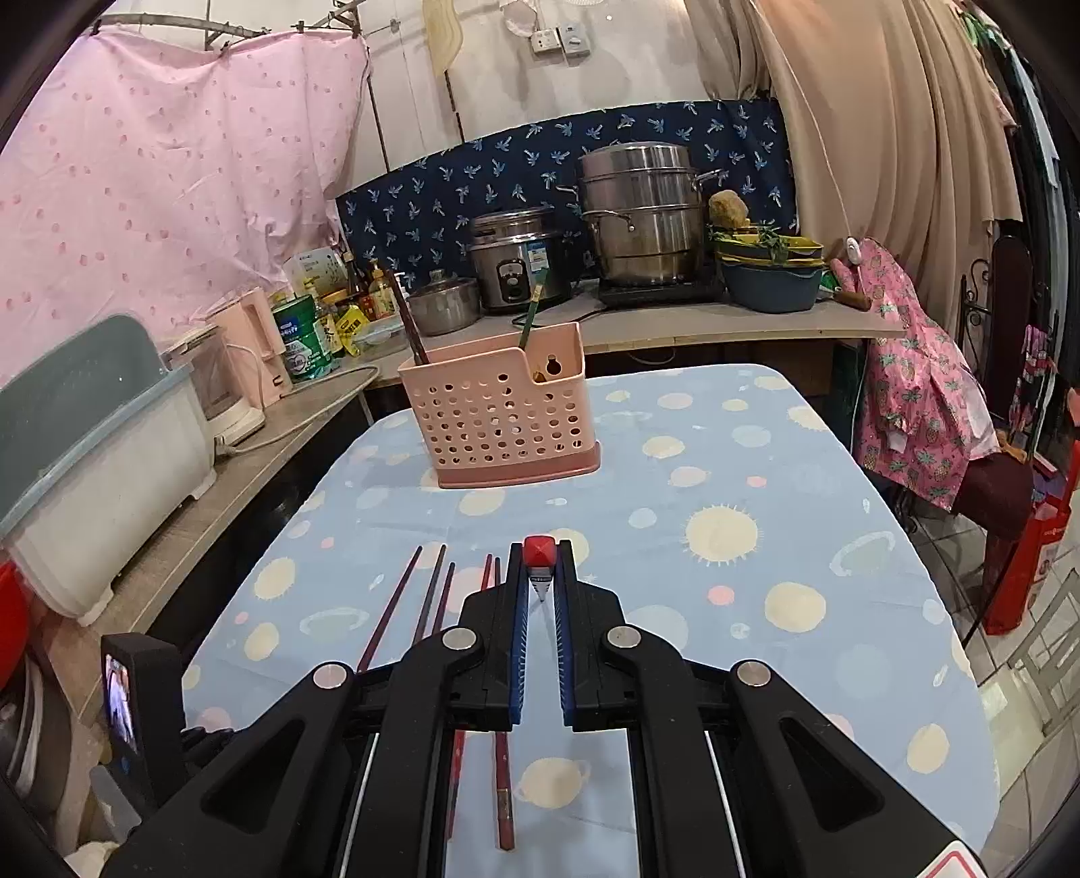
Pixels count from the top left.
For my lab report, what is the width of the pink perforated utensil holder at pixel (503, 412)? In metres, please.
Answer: about 0.181 metres
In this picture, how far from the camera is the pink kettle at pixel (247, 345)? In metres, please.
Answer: about 0.667 metres
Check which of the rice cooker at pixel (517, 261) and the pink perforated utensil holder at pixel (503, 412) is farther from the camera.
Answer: the rice cooker
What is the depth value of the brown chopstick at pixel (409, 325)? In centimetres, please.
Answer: about 43.0 centimetres
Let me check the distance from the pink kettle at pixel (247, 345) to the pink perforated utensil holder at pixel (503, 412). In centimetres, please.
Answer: about 63.9 centimetres
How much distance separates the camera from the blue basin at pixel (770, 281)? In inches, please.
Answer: about 25.9 inches
